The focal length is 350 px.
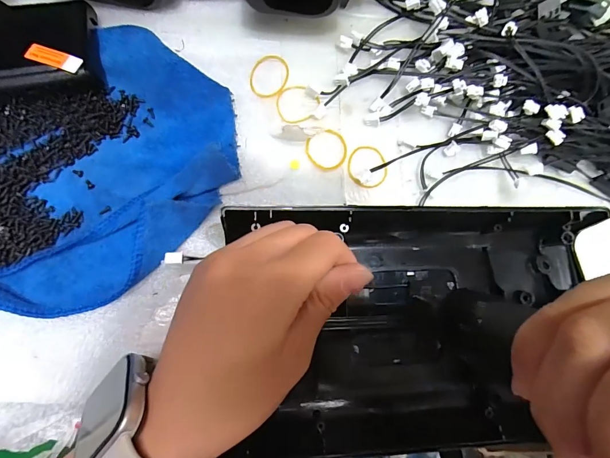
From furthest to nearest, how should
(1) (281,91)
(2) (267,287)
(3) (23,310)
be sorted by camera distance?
(1) (281,91) > (3) (23,310) > (2) (267,287)

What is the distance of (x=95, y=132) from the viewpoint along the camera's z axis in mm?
221

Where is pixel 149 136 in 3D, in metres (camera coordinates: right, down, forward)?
(-0.100, -0.059, 0.225)

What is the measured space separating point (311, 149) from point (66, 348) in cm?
19.8

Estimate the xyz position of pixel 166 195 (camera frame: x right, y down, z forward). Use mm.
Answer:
(-84, -20, 212)

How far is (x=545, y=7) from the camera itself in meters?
0.264

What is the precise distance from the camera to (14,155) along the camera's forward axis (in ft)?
0.695

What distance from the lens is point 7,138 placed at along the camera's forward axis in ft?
0.705

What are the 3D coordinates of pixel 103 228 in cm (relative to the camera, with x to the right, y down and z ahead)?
(-12.4, -0.1, 21.4)

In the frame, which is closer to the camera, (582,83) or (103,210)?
(103,210)

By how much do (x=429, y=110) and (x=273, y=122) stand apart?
11.3 cm

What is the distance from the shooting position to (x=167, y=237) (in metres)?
0.214

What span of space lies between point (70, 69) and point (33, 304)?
0.448ft

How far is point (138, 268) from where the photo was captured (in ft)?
0.678

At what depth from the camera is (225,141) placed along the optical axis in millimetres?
230

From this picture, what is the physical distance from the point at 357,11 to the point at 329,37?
0.033 metres

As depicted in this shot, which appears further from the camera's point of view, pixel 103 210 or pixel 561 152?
pixel 561 152

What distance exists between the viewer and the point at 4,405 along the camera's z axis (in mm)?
202

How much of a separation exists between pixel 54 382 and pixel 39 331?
0.104 feet

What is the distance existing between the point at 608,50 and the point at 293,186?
0.815 feet

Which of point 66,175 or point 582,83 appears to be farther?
point 582,83

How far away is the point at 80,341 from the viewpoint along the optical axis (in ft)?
0.688

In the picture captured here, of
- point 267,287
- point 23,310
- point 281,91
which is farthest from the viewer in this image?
point 281,91
